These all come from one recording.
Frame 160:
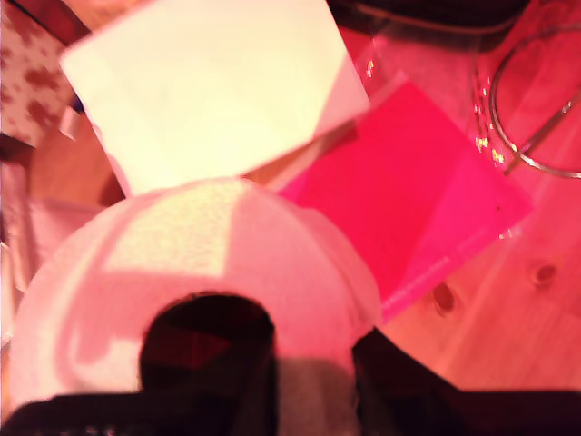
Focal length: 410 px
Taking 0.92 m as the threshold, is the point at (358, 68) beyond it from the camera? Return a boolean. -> false
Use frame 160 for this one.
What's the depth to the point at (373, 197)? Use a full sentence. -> Measured from the camera, the point at (373, 197) is 0.374 m away.
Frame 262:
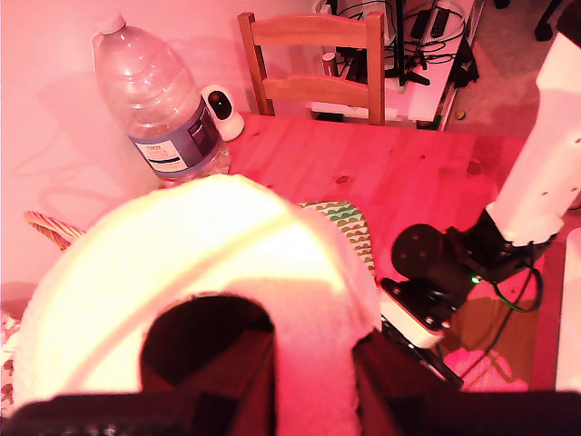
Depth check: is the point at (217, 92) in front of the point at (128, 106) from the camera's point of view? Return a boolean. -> false
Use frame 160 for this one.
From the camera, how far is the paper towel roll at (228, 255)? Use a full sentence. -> The paper towel roll at (228, 255) sits 0.102 m from the camera.
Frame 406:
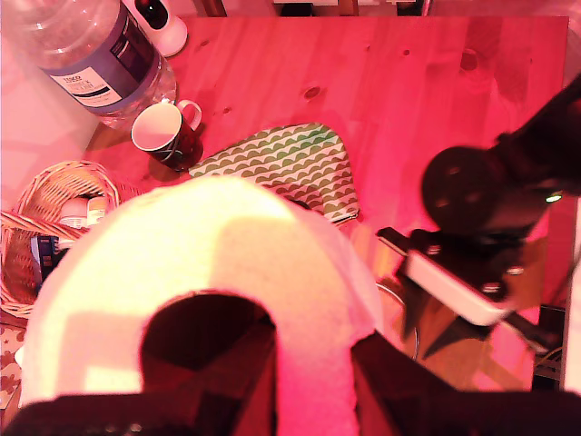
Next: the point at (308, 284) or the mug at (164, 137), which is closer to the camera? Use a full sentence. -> Between the point at (308, 284) and the mug at (164, 137), the one that comes first in depth is the point at (308, 284).
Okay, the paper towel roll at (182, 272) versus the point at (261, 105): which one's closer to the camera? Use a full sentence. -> Weighing the paper towel roll at (182, 272) against the point at (261, 105) for camera distance, the nearer is the paper towel roll at (182, 272).
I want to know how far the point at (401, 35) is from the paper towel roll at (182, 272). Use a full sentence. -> The direct distance between the point at (401, 35) and the paper towel roll at (182, 272) works out to 0.659 m.
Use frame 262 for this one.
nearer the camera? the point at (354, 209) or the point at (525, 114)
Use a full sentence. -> Of the point at (354, 209) and the point at (525, 114), the lower depth value goes to the point at (354, 209).
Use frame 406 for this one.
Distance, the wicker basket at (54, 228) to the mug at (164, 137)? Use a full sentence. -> The vector from the wicker basket at (54, 228) to the mug at (164, 137) has a length of 0.228 m.
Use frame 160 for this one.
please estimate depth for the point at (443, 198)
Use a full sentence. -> The camera is separated from the point at (443, 198) by 0.360 m.
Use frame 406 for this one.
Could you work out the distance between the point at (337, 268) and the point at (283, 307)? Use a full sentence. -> A string stretched from the point at (337, 268) to the point at (283, 307) would measure 0.017 m.
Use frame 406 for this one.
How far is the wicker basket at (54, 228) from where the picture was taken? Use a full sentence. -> The camera sees the wicker basket at (54, 228) at a depth of 0.439 m.
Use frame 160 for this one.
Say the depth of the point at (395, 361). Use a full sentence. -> The distance between the camera and the point at (395, 361) comes out to 0.091 m.
